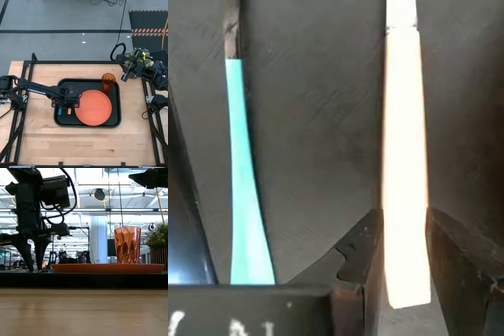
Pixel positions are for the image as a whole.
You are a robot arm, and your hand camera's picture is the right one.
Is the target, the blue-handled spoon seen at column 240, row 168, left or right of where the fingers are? left
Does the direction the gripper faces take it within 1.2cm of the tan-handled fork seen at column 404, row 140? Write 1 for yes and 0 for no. 0
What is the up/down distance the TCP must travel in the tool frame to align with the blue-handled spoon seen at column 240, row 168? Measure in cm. up 1.6
